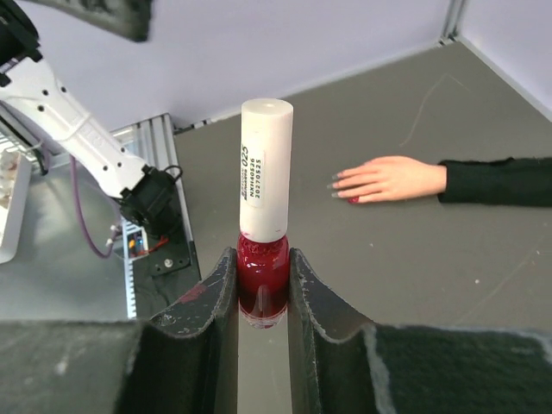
If I'm looking through this camera, how far away is point (134, 308)? Report lengths in cm. Number only.
Answer: 55.5
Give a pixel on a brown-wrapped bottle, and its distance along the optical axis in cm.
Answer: Brown-wrapped bottle not found
